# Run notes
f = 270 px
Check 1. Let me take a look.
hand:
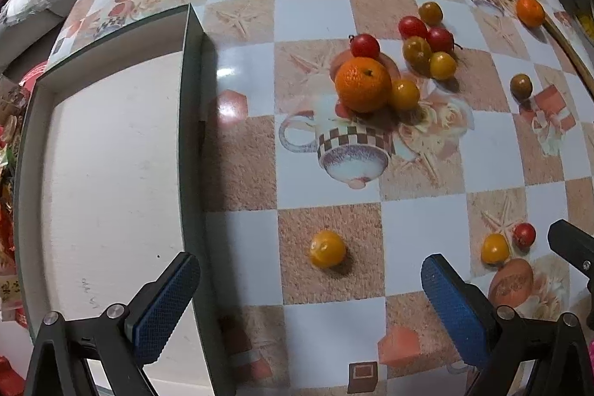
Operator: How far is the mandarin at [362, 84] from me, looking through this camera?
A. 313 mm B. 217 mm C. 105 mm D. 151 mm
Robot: D
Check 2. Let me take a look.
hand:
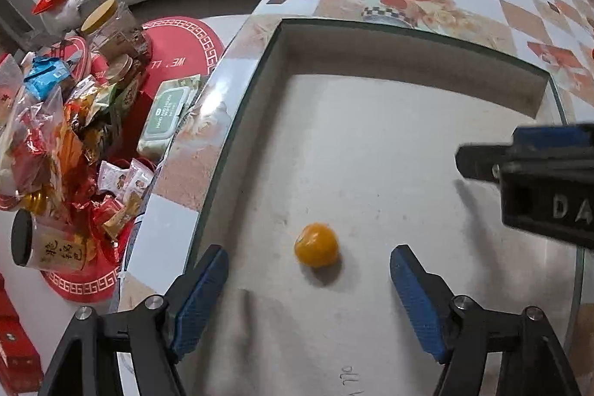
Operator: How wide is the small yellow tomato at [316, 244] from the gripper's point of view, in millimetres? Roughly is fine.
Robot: 22 mm.
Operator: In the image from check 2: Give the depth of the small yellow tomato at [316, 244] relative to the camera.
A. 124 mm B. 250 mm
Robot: A
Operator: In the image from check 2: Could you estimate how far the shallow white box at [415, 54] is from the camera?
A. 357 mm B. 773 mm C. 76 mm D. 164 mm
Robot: D
